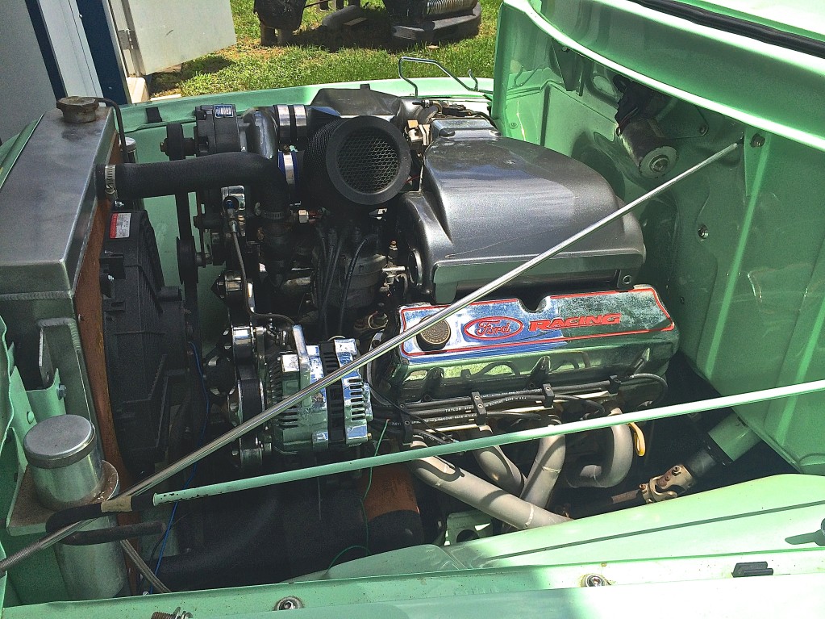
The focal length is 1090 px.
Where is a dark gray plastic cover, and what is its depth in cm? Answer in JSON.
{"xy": [511, 217], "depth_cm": 185.1}
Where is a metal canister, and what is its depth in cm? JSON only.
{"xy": [72, 487], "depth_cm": 139.9}
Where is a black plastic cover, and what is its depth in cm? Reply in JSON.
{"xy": [140, 339], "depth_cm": 163.5}
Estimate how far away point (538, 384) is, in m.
1.854
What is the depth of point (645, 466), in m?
1.998
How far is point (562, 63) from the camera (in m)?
2.149
